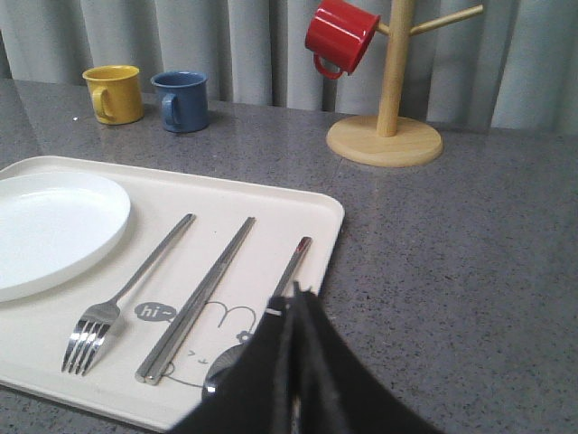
Input: Please determine whether the point at 503,23 is closer to the camera than the point at 418,191. Write 1 for yes and 0 for no.
Output: 0
Input: camera to the point at 290,117 distance pls
Use centimeters. Round it. Use a full sentence.
Output: The point at 290,117 appears at a camera distance of 66 centimeters.
Input: distance from camera to the point at 309,153? Use centimeters. Round it. Use a full sentence.
Output: Measured from the camera, the point at 309,153 is 56 centimeters away.
